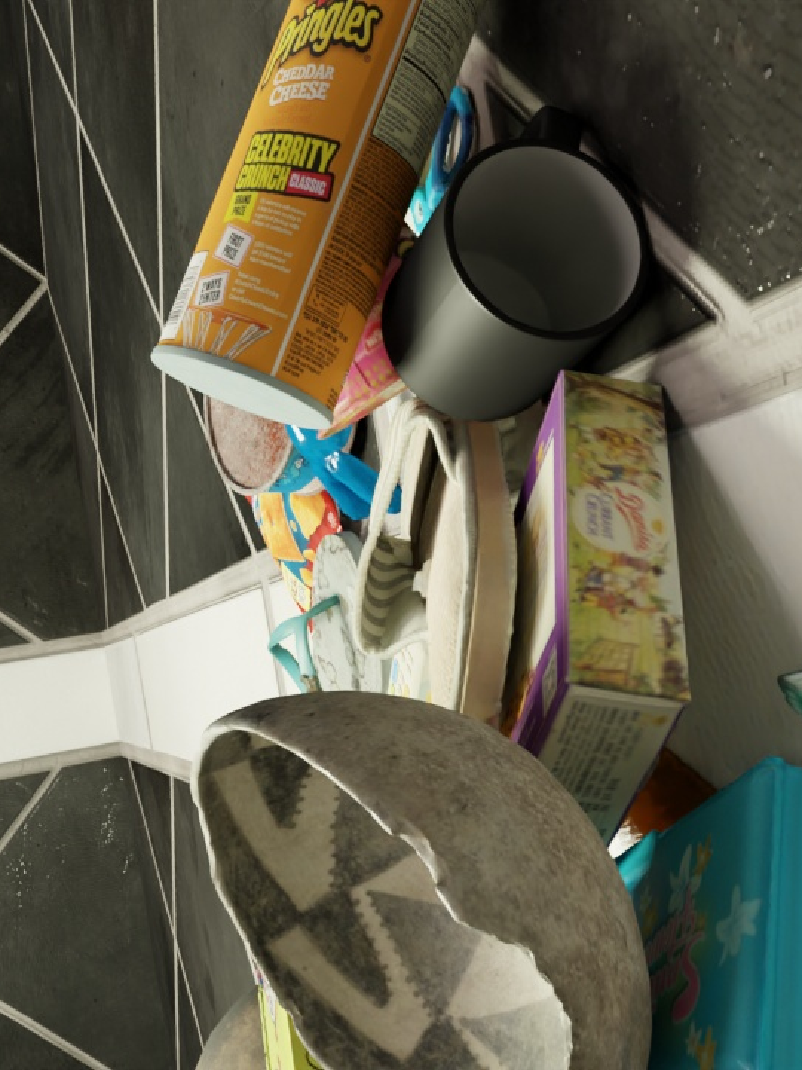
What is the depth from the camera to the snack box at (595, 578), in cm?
50.0
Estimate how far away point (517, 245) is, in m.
0.486
